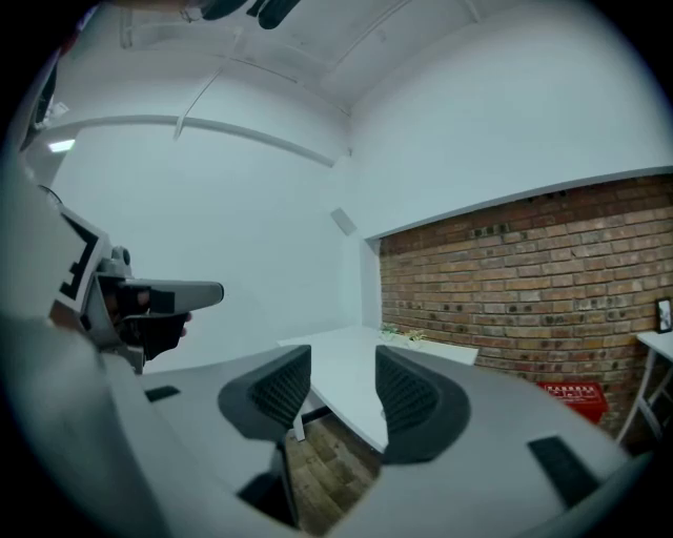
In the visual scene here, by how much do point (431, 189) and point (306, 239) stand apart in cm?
85.5

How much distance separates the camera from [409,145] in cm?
86.9

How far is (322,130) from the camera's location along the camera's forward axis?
1220 millimetres

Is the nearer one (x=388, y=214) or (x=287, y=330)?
(x=287, y=330)

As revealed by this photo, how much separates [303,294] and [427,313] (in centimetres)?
81.6

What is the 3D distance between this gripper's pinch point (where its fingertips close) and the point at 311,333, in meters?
1.004

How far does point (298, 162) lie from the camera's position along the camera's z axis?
3.628 feet

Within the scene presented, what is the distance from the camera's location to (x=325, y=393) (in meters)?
0.384

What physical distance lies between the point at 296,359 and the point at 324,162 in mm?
1542

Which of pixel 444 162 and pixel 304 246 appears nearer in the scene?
pixel 444 162

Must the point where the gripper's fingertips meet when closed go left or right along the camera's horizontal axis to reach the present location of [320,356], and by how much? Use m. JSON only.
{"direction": "left", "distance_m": 0.094}

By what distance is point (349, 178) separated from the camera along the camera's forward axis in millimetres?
1231

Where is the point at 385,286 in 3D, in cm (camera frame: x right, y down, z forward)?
(32.8, 14.1, 121.4)

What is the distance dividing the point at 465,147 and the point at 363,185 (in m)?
0.795

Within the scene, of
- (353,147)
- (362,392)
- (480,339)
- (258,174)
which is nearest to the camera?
(362,392)

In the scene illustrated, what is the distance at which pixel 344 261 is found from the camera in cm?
125.9

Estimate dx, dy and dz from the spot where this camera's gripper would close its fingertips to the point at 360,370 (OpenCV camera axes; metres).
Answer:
(0.067, 0.316, 0.406)

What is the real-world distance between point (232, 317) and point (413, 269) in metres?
1.156

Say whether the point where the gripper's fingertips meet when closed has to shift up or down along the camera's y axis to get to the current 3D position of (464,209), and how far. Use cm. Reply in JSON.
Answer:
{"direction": "up", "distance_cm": 35.4}

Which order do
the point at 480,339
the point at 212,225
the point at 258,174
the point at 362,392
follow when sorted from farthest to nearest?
the point at 258,174
the point at 212,225
the point at 480,339
the point at 362,392

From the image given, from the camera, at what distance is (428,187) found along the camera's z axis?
792 millimetres

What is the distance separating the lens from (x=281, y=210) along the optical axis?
994 millimetres

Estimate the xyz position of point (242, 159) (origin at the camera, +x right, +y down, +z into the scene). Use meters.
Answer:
(-0.694, -0.751, 0.847)

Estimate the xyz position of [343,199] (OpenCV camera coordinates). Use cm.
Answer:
(-0.2, -53.3, 115.3)

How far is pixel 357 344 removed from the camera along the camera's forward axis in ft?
2.528

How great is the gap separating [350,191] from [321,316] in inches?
39.30

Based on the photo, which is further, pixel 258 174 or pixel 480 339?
pixel 258 174
